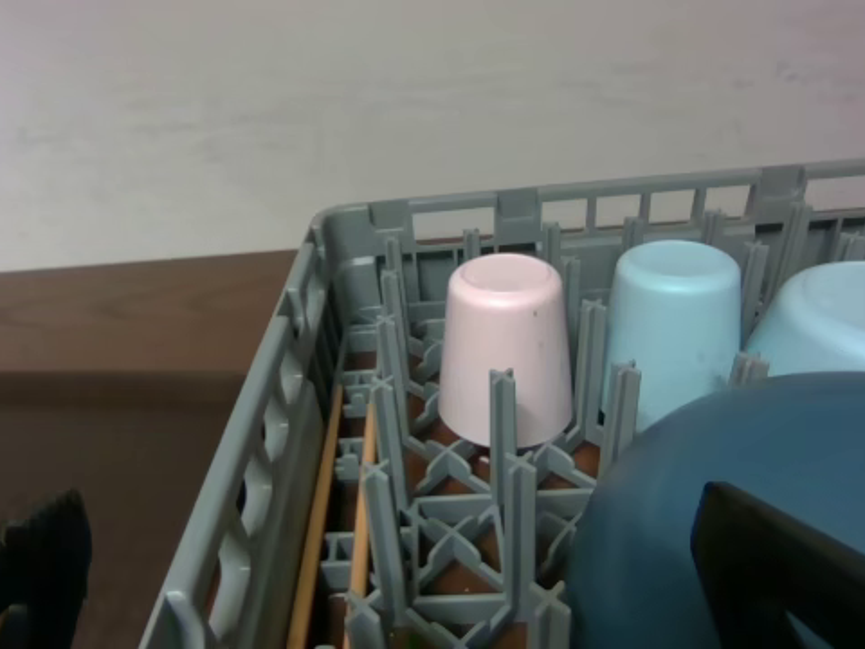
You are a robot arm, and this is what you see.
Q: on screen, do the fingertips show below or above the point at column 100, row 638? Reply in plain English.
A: The fingertips appear above the point at column 100, row 638 in the 2D image.
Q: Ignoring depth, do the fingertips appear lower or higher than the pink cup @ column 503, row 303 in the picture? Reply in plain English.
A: The fingertips are lower in the picture.
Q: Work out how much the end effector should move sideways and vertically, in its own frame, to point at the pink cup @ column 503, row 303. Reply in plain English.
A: The sideways and vertical offset from the gripper's axis to the pink cup @ column 503, row 303 is 5.0 cm right and 3.6 cm down.
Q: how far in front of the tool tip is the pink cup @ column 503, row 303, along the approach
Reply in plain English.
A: Approx. 18.5 cm.
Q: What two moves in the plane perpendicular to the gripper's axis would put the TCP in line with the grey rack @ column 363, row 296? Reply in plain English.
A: Move the gripper 2.9 cm left and 10.1 cm down.
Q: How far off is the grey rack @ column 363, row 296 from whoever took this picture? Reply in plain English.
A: About 45.9 cm from the camera.
